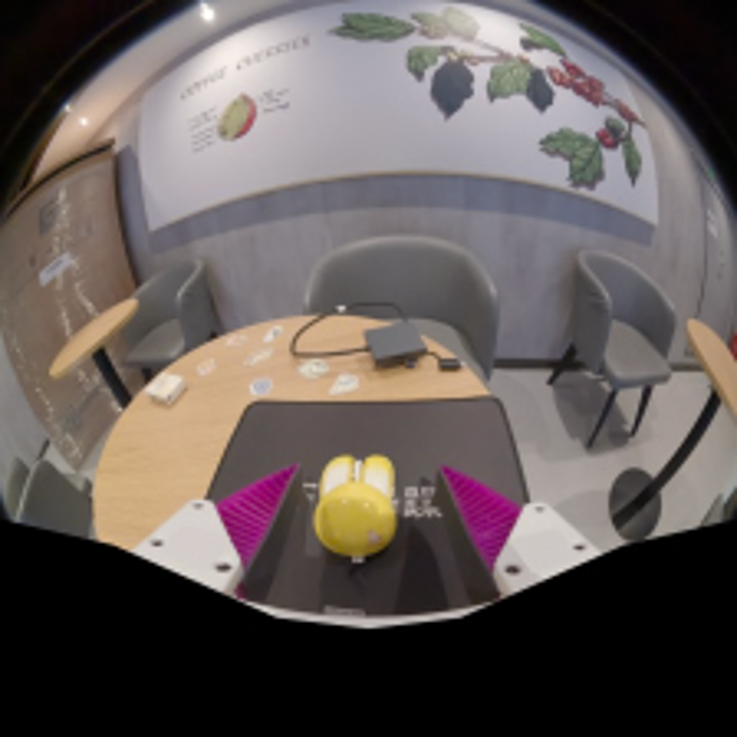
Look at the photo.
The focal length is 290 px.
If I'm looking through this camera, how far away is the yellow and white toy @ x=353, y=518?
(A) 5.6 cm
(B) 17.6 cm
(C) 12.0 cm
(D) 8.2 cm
B
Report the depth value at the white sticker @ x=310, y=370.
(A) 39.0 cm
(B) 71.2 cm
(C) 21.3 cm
A
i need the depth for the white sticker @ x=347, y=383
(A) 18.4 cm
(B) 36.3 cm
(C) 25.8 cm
B
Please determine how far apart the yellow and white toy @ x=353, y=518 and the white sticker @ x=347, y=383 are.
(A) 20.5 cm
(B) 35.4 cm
A
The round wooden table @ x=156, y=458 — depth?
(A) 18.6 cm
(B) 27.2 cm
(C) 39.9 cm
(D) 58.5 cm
B
